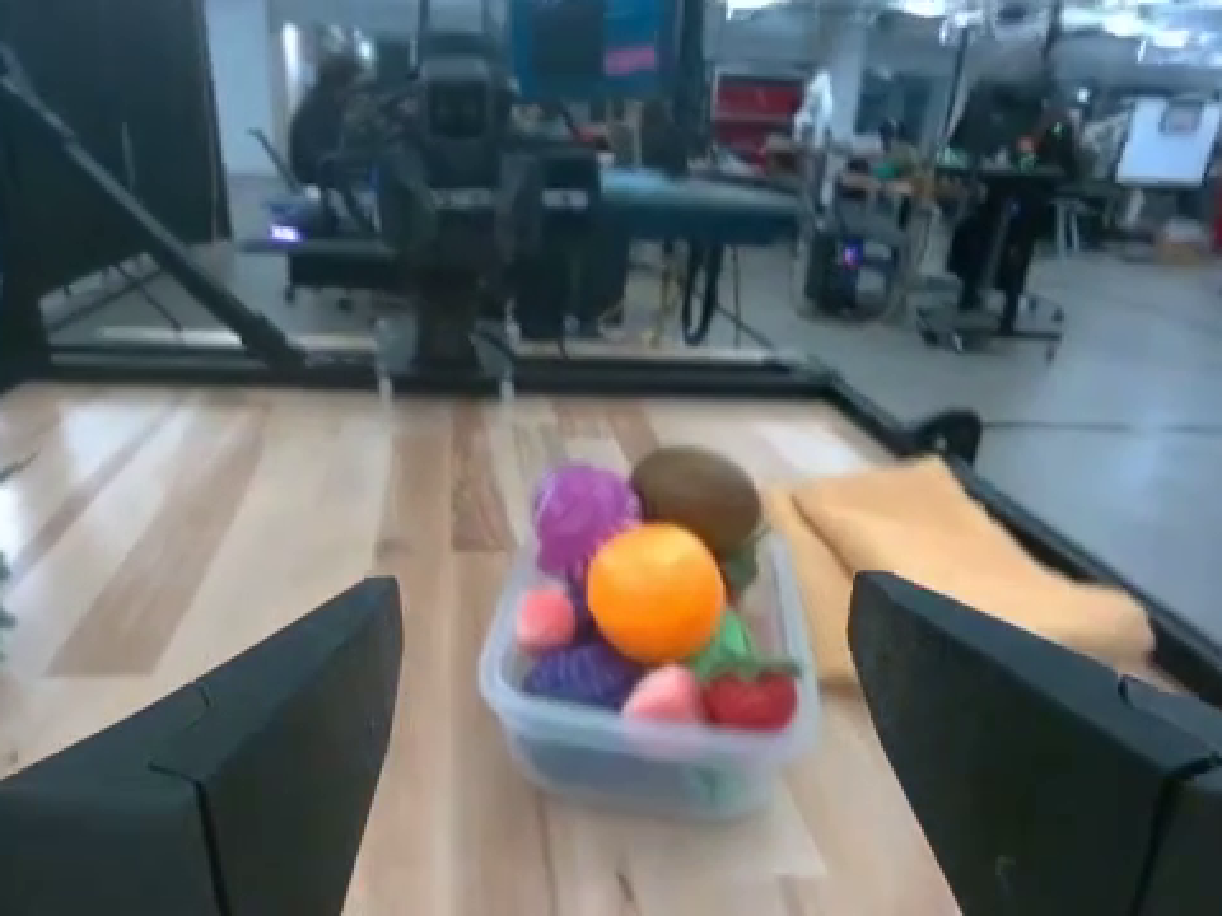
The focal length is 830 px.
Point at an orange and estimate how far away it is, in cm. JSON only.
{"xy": [658, 594], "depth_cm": 30.9}
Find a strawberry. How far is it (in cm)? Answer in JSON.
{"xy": [747, 698], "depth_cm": 27.5}
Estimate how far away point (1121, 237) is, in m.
5.452
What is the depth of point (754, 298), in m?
5.230
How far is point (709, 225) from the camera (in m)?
1.185
